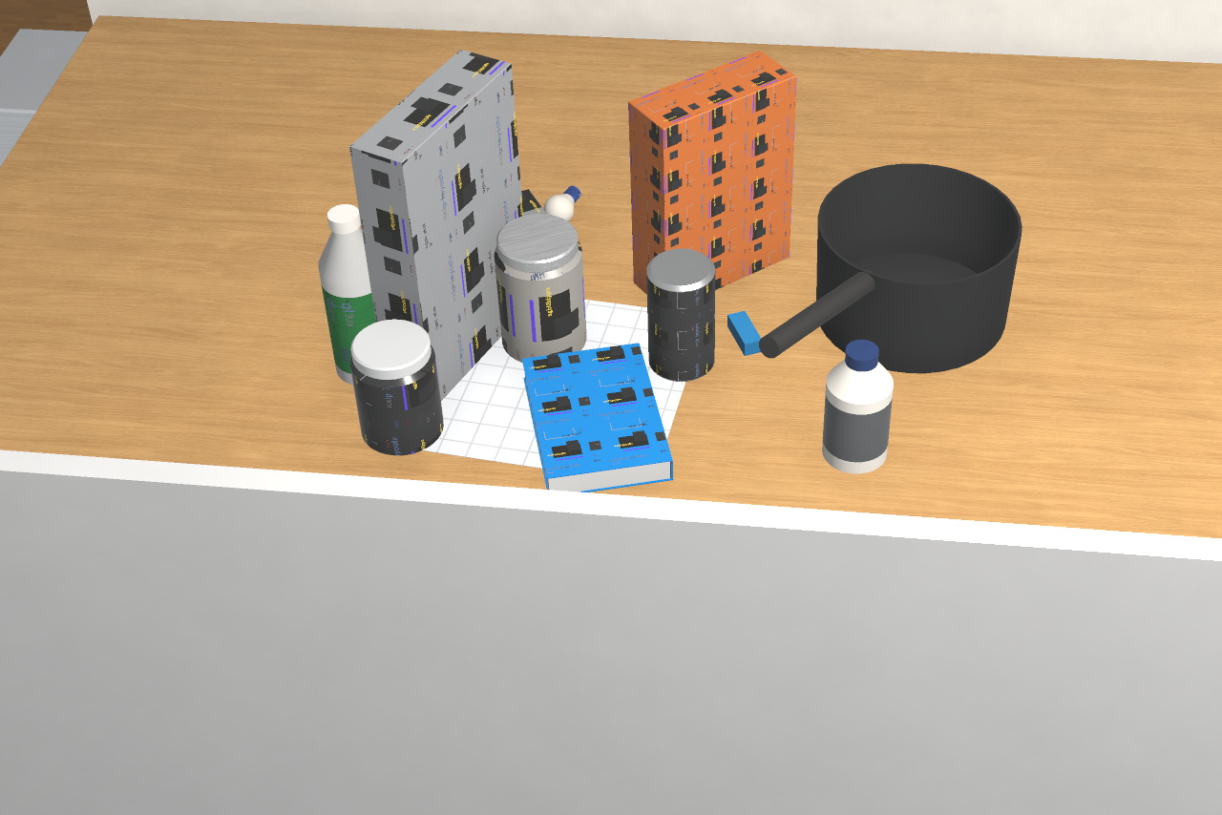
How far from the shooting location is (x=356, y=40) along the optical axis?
2.353 meters

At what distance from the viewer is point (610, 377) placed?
181.9cm

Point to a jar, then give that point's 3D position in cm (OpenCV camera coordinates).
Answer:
(396,387), at (-19.8, -1.8, 171.9)

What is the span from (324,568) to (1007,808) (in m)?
0.540

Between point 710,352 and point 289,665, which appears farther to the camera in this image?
point 710,352

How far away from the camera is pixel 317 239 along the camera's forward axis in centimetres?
204.6

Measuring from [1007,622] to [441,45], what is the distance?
1.324 metres

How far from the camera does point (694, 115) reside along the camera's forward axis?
5.886ft

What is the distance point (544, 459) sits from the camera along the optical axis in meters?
1.737

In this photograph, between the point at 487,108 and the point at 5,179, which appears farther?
the point at 5,179

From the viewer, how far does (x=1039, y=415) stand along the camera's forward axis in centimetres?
179.8

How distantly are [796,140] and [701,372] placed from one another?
434 millimetres

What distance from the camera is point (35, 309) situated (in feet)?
6.462

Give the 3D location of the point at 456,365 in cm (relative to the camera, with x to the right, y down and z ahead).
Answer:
(-15.3, -4.1, 184.5)

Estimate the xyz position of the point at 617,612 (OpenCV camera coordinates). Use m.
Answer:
(0.004, 0.143, 1.306)

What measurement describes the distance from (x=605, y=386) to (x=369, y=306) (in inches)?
9.46

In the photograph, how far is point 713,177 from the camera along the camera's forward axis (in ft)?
6.091

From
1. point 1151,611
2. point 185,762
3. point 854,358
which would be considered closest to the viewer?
point 1151,611

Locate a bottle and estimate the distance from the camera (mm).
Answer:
[857,410], 1694 mm
